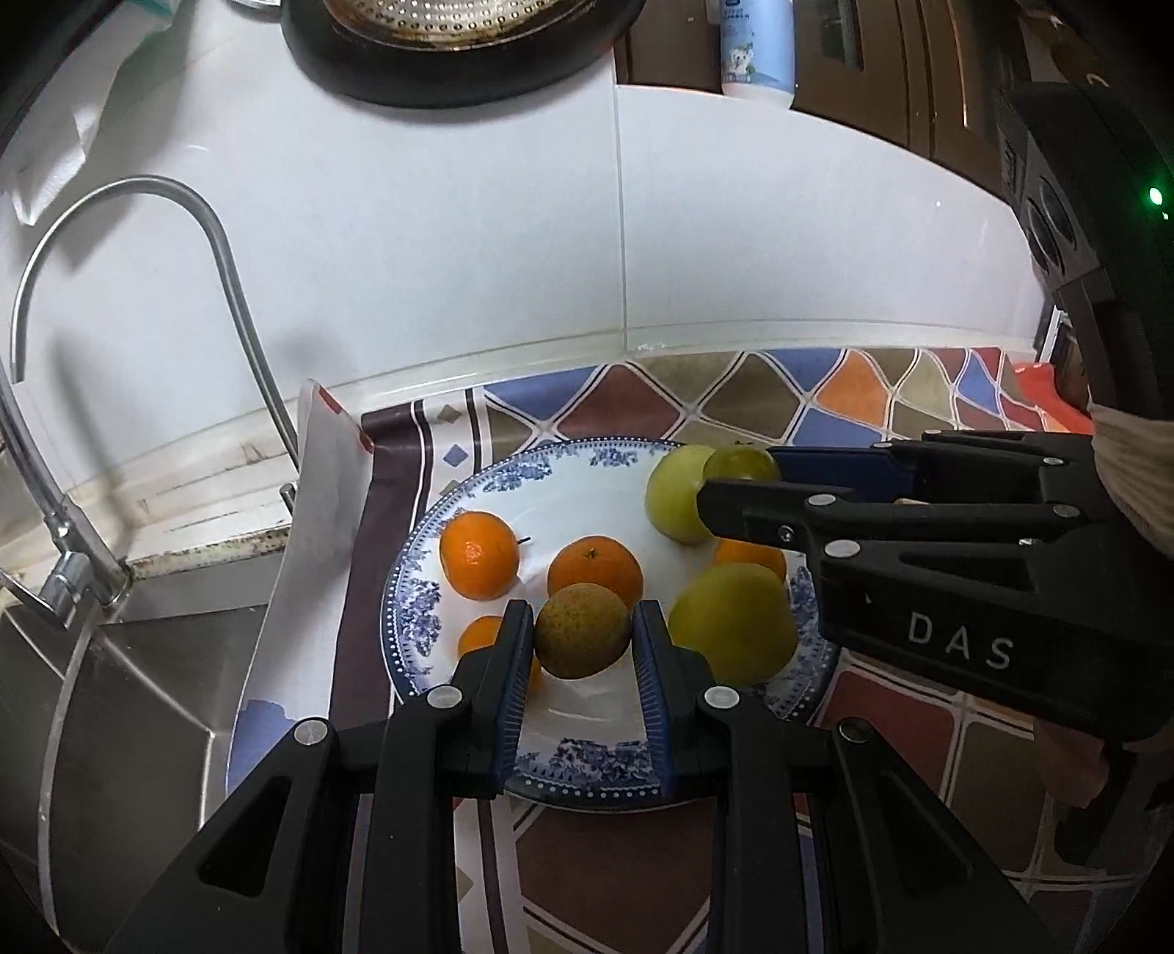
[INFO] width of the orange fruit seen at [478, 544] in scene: 1.4 inches
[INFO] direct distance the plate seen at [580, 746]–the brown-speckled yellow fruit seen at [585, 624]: 2.6 inches
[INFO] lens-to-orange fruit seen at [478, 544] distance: 7.5 inches
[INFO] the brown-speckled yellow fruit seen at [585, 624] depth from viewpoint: 4.5 inches
